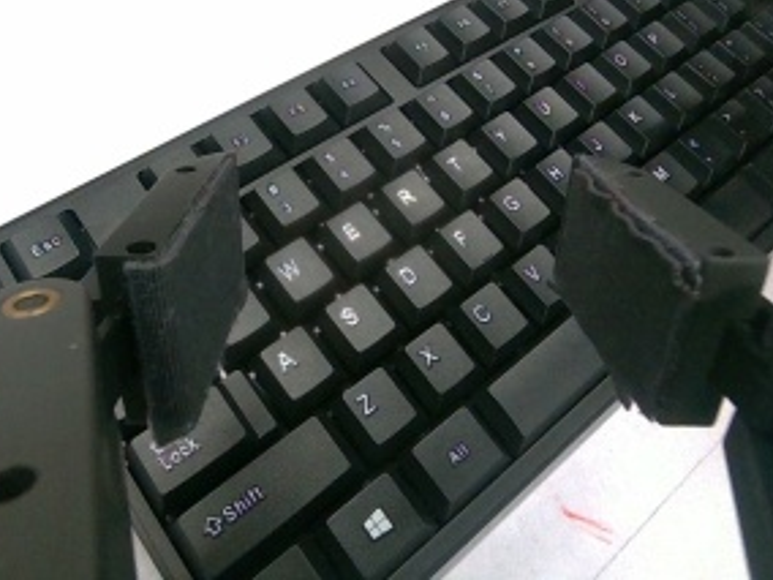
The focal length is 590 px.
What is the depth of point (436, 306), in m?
0.15
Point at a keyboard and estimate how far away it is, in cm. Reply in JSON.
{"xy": [412, 388], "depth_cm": 14.3}
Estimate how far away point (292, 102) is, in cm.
17.2
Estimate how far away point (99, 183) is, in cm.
15.7
